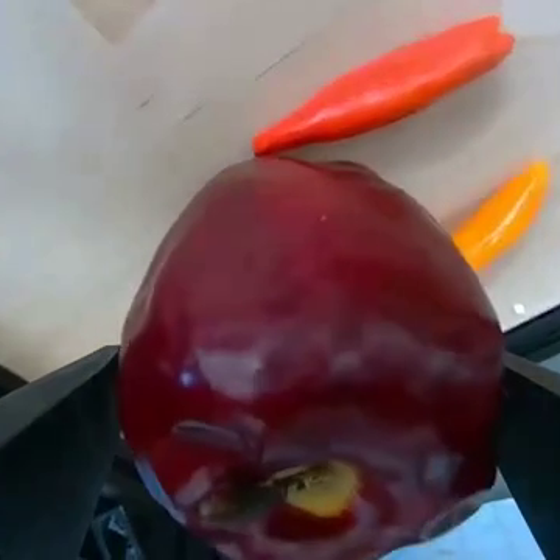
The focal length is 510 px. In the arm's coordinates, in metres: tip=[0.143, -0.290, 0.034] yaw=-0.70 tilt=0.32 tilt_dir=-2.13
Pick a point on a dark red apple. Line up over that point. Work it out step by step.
Dark red apple: pixel (313, 357)
Spot straight below the gripper: (304, 372)
Gap right in the image ≈ -0.003 m
Gap up in the image ≈ 0.029 m
Image right, in the arm's axes = (cos(yaw), sin(yaw)) = (cos(-0.70), sin(-0.70)) = (0.765, -0.644)
Image up, in the arm's axes = (-sin(yaw), cos(yaw)) = (0.644, 0.765)
Move = gap right * image right + gap up * image up = -0.003 * (0.765, -0.644) + 0.029 * (0.644, 0.765) = (0.016, 0.024) m
Target = tip + move = (0.143, -0.290) + (0.016, 0.024) = (0.159, -0.266) m
Distance to move = sqrt(0.016^2 + 0.024^2) = 0.029 m
Lined up before the move (within 0.02 m)? 0.029 >= 0.02, so no
